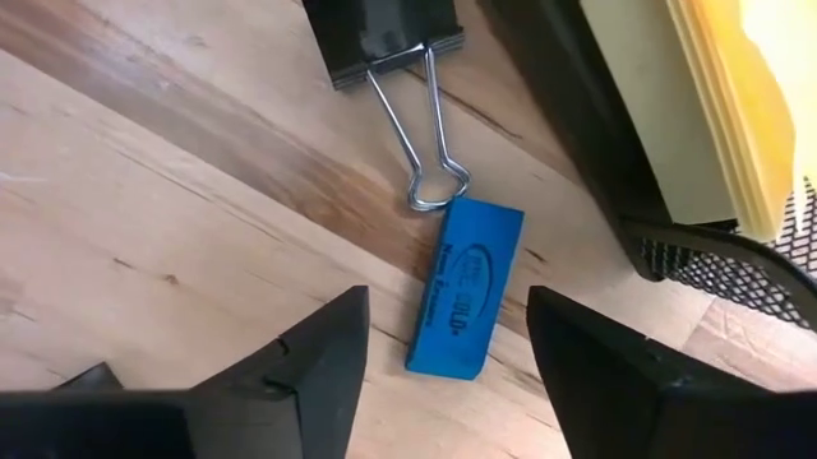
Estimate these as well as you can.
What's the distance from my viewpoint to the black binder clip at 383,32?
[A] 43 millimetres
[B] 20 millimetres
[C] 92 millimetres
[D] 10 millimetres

C

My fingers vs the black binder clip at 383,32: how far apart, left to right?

18 millimetres to the left

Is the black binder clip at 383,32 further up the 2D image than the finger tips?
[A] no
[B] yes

B

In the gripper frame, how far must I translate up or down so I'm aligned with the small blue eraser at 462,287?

6 millimetres up

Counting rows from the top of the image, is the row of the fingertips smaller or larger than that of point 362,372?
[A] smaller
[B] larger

A

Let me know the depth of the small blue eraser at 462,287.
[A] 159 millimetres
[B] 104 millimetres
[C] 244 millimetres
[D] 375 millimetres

B

